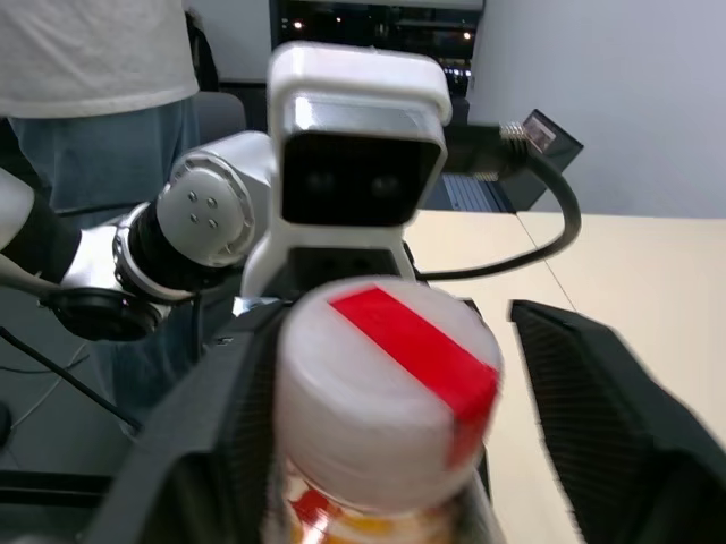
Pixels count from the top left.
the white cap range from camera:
3 in
